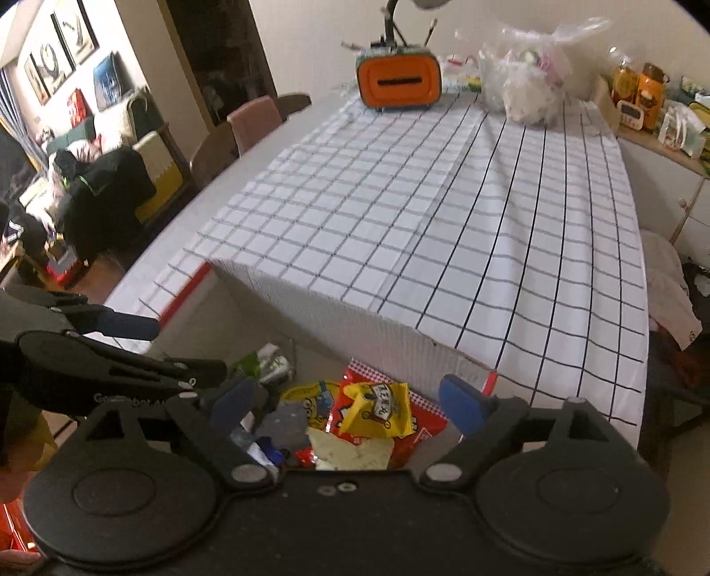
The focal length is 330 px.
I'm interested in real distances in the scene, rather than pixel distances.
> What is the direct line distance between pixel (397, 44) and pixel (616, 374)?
about 0.788 metres
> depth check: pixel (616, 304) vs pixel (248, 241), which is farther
pixel (248, 241)
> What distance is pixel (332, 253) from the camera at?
about 0.427 metres
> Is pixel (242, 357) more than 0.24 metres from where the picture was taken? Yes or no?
yes
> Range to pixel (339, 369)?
about 0.324 metres
